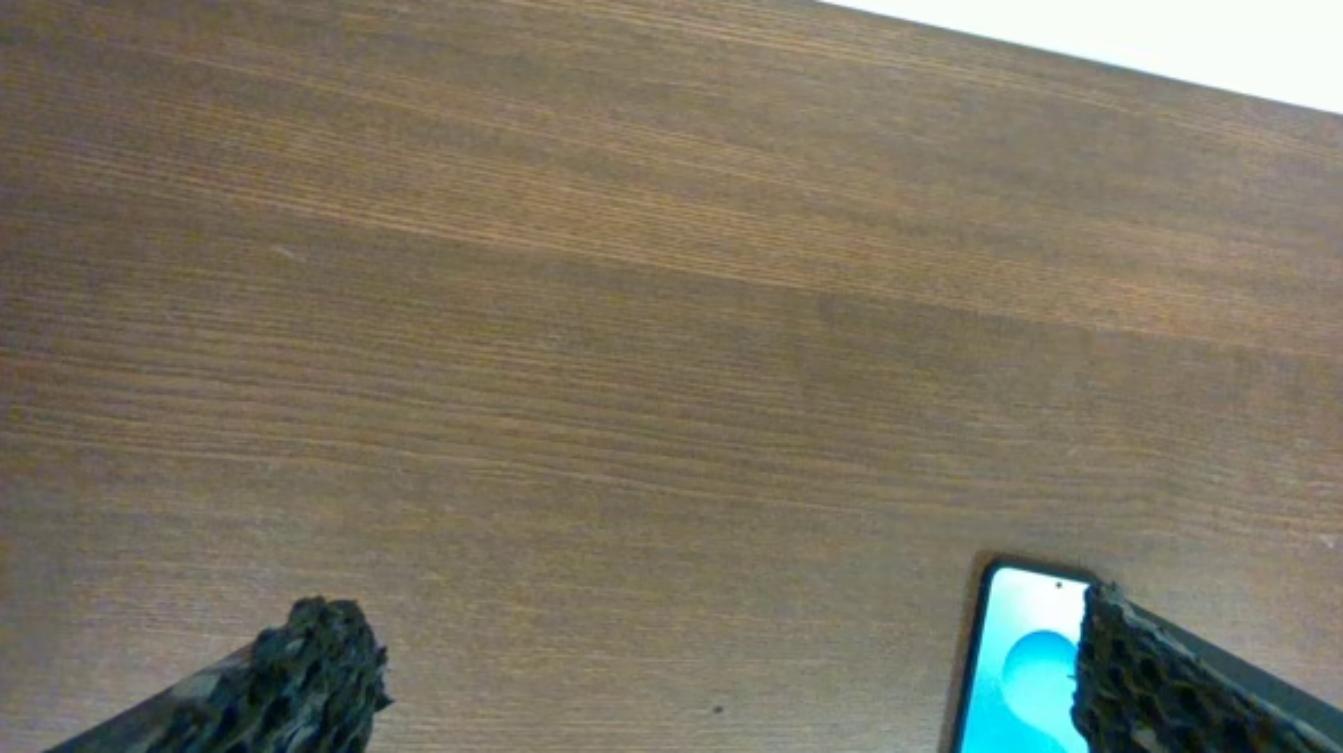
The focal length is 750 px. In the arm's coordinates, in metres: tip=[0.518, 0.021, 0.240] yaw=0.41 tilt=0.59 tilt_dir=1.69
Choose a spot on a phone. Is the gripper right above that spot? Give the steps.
Phone: pixel (1017, 745)
Spot straight below the gripper: (625, 510)
Offset right in the image ~ 0.190 m
Offset up in the image ~ -0.113 m
Image right, in the arm's axes = (cos(yaw), sin(yaw)) = (cos(0.41), sin(0.41)) = (0.917, 0.399)
Image up, in the arm's axes = (-sin(yaw), cos(yaw)) = (-0.399, 0.917)
Move = offset right * image right + offset up * image up = 0.190 * (0.917, 0.399) + (-0.113) * (-0.399, 0.917) = (0.219, -0.028) m
Goal = tip + move = (0.518, 0.021) + (0.219, -0.028) = (0.737, -0.007) m
Distance to move = sqrt(0.219**2 + (-0.028)**2) = 0.221 m
Lined up (within 0.02 m)? 0.221 >= 0.02, so no
